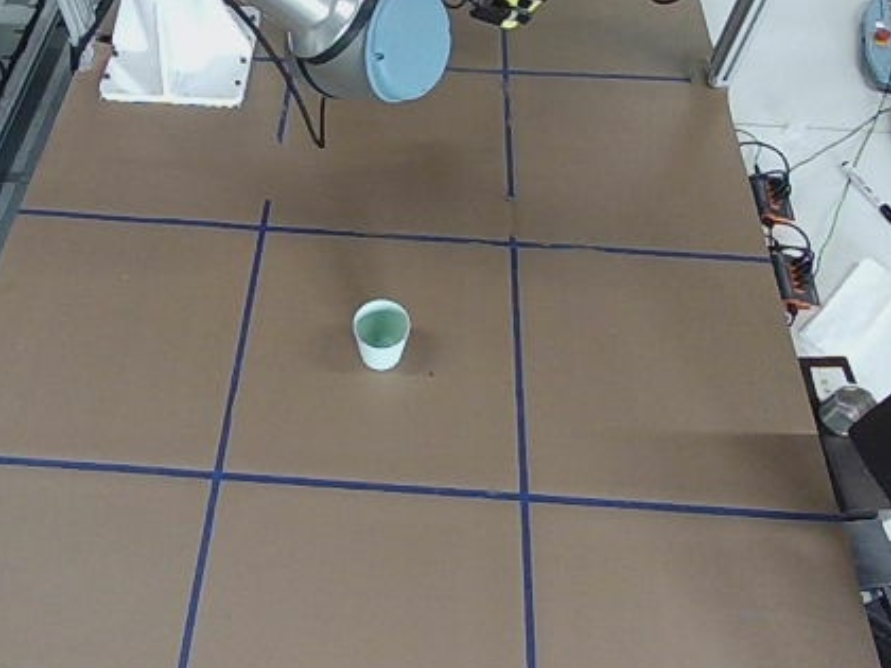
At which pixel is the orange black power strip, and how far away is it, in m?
(788, 251), 1.298 m
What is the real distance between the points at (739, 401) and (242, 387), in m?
0.689
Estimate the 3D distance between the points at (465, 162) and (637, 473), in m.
0.576
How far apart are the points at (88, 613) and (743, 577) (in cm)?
78.8
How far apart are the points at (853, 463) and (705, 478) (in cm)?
21.8
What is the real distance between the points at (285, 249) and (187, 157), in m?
0.262
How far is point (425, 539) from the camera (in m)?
0.979
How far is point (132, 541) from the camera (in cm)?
97.7
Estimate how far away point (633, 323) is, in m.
1.157
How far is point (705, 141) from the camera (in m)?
1.365
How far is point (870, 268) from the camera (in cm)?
131.8
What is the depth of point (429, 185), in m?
1.309
